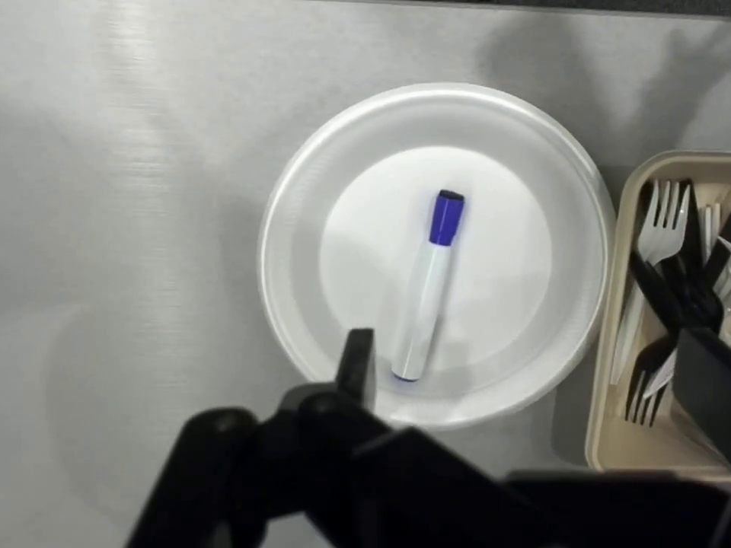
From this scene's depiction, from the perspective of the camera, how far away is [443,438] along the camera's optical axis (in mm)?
414

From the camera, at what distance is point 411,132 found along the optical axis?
0.333 metres

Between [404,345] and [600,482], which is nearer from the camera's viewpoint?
[600,482]

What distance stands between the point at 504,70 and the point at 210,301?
0.239m

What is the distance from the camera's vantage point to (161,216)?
1.204 feet

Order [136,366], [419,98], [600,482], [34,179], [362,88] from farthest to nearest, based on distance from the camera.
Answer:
[136,366] → [34,179] → [362,88] → [419,98] → [600,482]

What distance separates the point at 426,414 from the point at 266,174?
19.0 centimetres

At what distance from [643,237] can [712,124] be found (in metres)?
0.083

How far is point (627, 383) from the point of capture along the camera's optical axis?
0.378 metres

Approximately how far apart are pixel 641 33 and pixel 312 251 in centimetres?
23.9

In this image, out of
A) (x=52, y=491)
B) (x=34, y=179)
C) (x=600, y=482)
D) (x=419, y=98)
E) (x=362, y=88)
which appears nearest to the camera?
(x=600, y=482)

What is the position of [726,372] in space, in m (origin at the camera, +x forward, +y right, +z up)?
(0.125, 0.085, -0.023)

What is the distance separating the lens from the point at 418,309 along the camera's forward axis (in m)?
0.374

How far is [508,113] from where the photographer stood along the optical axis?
314mm

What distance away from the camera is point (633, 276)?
34.7 centimetres

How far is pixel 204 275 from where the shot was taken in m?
0.379

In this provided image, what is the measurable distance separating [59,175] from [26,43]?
7.5 centimetres

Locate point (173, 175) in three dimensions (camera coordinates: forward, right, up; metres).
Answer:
(0.358, -0.117, 0.061)

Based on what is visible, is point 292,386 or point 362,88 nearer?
point 362,88

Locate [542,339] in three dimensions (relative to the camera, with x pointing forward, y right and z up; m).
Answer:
(0.370, 0.120, -0.044)

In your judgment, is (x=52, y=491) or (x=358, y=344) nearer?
(x=358, y=344)

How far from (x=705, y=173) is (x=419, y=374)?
0.219 metres

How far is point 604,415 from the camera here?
0.367 m
